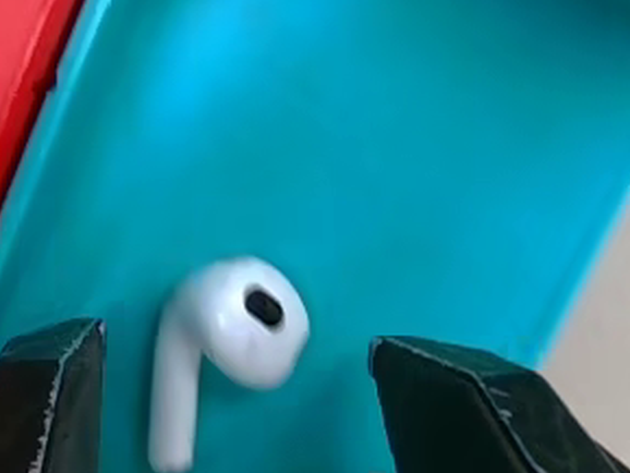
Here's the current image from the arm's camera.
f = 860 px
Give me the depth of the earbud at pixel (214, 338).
Depth: 101 millimetres.
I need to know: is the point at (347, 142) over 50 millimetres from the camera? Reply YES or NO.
YES
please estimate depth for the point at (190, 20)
107 millimetres, roughly.
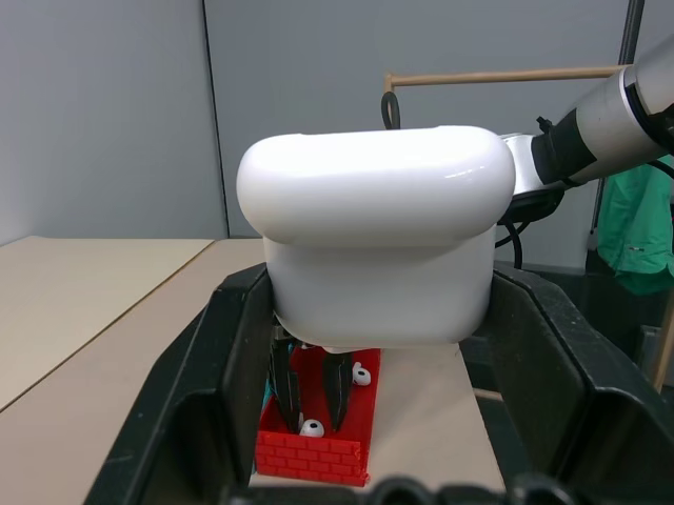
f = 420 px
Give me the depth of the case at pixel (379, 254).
Depth: 85 millimetres.
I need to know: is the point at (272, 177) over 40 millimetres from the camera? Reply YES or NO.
YES
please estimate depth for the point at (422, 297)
88 millimetres, roughly.
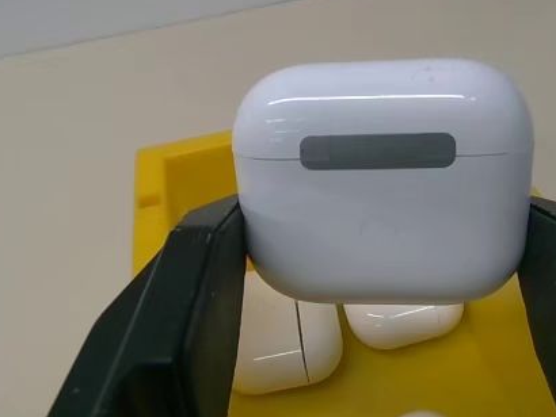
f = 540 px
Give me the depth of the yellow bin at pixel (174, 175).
Depth: 188 millimetres.
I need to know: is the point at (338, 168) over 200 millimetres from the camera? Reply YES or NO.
NO
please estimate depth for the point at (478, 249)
84 millimetres, roughly.
